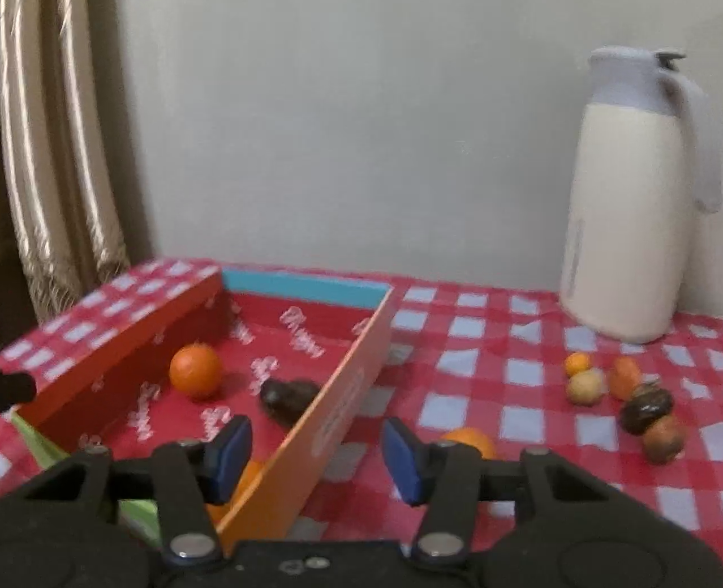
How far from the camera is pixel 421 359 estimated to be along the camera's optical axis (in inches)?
13.42

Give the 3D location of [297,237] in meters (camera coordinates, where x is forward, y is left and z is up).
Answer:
(0.585, 0.089, 0.080)

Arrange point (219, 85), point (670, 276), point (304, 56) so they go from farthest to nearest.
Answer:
point (219, 85), point (304, 56), point (670, 276)

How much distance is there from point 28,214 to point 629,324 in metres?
0.842

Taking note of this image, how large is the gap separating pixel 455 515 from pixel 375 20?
0.522m

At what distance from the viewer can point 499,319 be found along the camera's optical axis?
1.301 feet

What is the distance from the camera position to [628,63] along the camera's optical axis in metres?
0.261

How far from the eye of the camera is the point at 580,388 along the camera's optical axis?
0.268 meters

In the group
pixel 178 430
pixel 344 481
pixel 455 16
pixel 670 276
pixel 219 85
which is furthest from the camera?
pixel 219 85

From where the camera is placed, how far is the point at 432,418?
27.4 centimetres

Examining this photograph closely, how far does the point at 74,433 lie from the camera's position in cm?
22.6

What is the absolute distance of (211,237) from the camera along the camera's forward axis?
0.633m

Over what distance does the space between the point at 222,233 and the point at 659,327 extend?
0.594m

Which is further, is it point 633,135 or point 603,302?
point 603,302

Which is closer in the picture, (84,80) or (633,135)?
(633,135)

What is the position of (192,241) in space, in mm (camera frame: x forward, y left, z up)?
(648, 275, 89)

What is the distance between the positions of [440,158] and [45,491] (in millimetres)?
493

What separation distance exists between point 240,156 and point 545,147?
0.405 m

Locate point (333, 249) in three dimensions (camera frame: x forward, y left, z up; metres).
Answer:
(0.574, 0.038, 0.061)

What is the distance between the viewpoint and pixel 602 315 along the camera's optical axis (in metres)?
0.347

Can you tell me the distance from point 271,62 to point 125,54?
0.294 meters

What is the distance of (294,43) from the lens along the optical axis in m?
0.474

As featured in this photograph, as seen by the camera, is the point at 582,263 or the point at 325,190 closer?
the point at 582,263
